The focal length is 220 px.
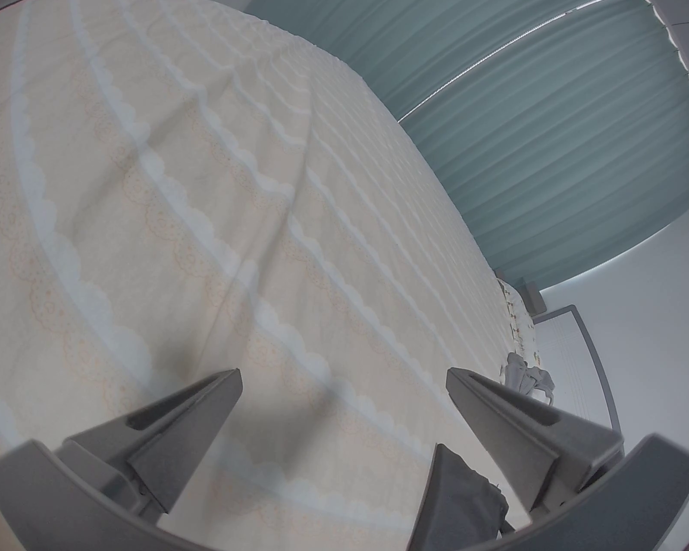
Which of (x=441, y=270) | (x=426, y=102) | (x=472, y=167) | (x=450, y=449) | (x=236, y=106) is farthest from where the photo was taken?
(x=472, y=167)

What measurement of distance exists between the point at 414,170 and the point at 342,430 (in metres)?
0.754

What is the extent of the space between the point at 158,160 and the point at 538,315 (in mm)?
1999

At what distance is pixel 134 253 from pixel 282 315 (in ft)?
0.317

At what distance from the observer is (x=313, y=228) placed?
0.663 feet

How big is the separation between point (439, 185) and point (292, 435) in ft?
3.787

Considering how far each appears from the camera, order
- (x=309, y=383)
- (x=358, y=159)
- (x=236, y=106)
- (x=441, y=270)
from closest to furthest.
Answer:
(x=309, y=383) < (x=236, y=106) < (x=358, y=159) < (x=441, y=270)

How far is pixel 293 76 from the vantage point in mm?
317

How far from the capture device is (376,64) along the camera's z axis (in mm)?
1085

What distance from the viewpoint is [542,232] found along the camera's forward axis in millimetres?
1277

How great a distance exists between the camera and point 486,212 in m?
1.379

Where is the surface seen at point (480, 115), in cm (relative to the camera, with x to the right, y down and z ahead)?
(84.7, -97.7, 105.3)

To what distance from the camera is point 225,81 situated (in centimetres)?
17.7

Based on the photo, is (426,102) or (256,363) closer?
(256,363)

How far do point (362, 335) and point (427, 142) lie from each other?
1518mm

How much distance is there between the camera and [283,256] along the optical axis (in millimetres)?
166

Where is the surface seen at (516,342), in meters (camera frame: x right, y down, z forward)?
(0.861, 0.343, 0.937)

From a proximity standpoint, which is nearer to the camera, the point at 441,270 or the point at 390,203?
the point at 390,203

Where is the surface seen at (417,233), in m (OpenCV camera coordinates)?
(0.139, -0.078, 0.409)

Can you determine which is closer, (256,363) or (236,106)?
(256,363)

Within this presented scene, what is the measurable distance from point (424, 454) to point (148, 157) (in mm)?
355

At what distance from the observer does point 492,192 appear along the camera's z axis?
1.289 meters

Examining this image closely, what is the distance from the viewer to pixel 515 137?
3.400 ft
